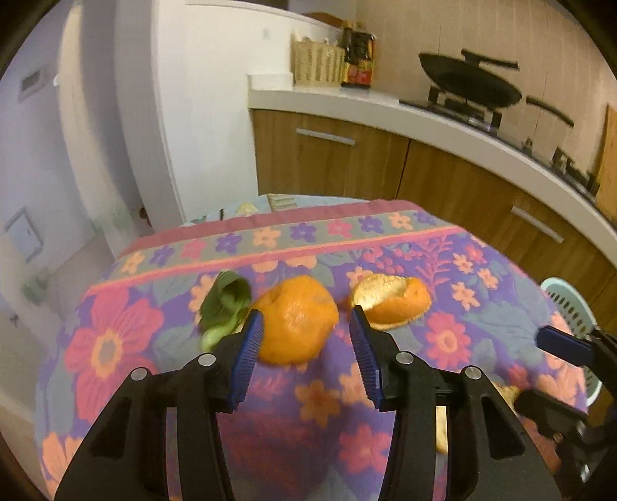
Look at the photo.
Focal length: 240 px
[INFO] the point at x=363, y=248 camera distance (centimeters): 23
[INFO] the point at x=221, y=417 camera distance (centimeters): 12
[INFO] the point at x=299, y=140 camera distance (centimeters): 51
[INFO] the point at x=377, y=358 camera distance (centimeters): 8
